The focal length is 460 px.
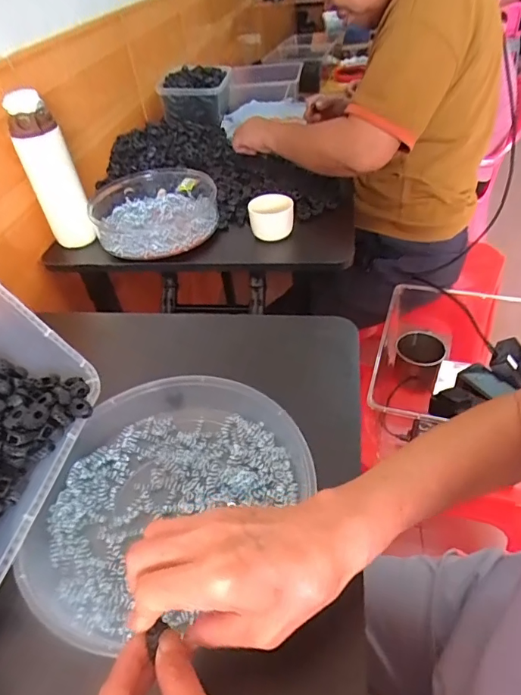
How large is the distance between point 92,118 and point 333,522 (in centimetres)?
112.1

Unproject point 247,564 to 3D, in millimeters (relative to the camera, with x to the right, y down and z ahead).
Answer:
(-7, 110, 232)

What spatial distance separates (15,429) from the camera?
38.6cm

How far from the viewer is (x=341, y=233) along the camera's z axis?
73.6 centimetres

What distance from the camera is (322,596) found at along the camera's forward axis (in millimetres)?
245

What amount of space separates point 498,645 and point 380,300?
2.406 feet

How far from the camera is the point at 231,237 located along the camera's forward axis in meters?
0.750

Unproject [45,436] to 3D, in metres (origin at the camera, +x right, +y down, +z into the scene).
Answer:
(-0.187, 0.077, 0.396)

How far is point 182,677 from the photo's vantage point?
23.8cm

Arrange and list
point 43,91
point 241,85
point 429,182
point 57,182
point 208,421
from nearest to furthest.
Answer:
point 208,421 → point 57,182 → point 429,182 → point 43,91 → point 241,85

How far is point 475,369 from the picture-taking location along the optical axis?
31.24 inches

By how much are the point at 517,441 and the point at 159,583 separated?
0.257 meters

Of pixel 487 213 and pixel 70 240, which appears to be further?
pixel 487 213

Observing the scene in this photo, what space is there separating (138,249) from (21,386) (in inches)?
12.74

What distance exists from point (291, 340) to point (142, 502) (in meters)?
0.239

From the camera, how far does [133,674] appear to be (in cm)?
24.2

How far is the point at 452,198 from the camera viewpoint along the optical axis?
86.8cm

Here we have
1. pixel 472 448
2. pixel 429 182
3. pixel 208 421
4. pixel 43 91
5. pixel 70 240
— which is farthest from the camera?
pixel 43 91

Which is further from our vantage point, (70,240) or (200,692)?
(70,240)

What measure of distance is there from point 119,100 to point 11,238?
53.2 cm

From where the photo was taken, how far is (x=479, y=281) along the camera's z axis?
3.627 feet

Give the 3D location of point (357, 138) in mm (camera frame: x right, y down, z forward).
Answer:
(156, -338, 736)

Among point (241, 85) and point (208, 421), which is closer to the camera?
point (208, 421)
